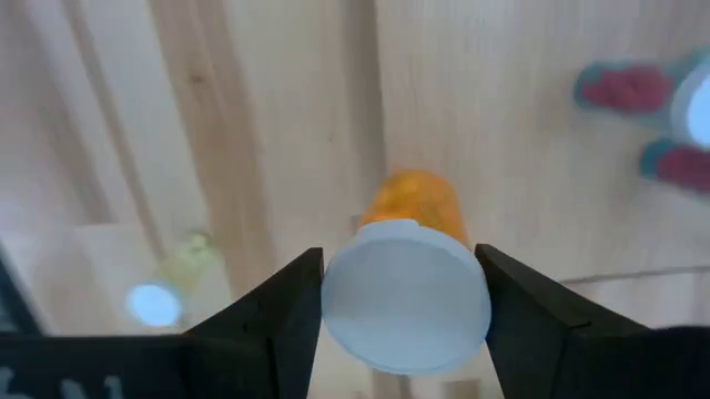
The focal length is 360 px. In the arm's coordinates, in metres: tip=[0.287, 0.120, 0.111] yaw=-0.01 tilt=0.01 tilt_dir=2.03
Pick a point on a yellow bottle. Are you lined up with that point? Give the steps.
Yellow bottle: at (168, 290)
Spot straight below the gripper: (396, 262)
Offset right in the image ≈ -0.109 m
Offset up in the image ≈ -0.049 m
Image right, in the arm's axes = (cos(yaw), sin(yaw)) = (cos(-0.01), sin(-0.01)) = (1.000, -0.010)
Image up, in the arm's axes = (-sin(yaw), cos(yaw)) = (0.010, 1.000)
Move = offset right × image right + offset up × image up = -0.109 × (1.000, -0.010) + (-0.049) × (0.010, 1.000) = (-0.109, -0.048) m
New position = tip + move = (0.287, 0.120) + (-0.109, -0.048) = (0.178, 0.072) m
Distance to move = √((-0.109)² + (-0.048)²) = 0.119 m
Lined up (within 0.02 m)? 0.119 ≥ 0.02, so no
